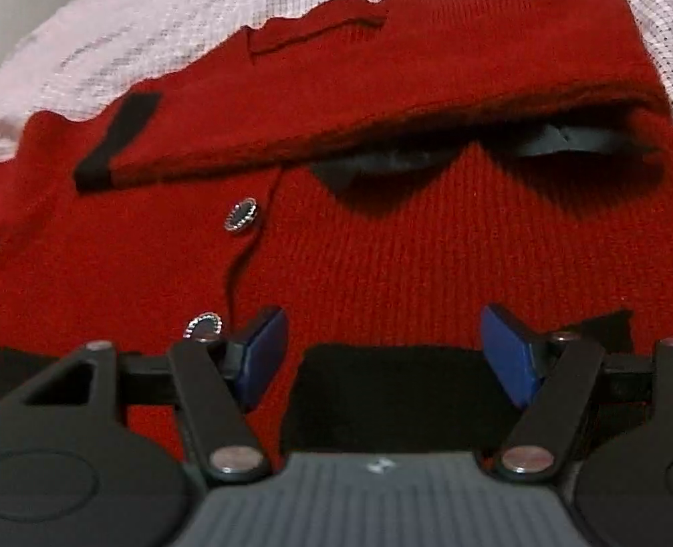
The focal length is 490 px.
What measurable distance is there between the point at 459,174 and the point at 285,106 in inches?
5.17

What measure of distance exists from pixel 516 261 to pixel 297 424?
9.8 centimetres

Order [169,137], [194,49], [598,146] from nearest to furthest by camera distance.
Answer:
1. [598,146]
2. [169,137]
3. [194,49]

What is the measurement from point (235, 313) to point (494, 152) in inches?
5.37

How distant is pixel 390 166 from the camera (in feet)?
0.77

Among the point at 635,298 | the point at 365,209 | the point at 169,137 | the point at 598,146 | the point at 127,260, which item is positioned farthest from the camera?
the point at 169,137

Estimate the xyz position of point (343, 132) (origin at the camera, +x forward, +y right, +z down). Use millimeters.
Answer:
(249, 3, -72)

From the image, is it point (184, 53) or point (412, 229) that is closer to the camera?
point (412, 229)

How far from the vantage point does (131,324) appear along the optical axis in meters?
0.23

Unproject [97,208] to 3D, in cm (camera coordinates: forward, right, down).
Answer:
(31.0, -16.2, -3.8)

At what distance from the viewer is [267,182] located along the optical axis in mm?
263

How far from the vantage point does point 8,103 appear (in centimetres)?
59.5

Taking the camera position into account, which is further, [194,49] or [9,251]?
[194,49]

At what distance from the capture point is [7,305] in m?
0.27

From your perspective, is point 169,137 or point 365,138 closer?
point 365,138

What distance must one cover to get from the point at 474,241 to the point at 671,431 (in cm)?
13.9

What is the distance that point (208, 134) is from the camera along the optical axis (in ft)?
0.99

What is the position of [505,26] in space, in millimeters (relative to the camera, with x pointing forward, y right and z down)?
(284, 109, -159)

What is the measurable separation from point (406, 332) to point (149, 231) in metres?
0.17

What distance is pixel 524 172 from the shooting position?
0.672ft

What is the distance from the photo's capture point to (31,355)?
0.24m

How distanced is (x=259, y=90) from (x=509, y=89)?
0.600 feet

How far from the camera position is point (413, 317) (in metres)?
0.18
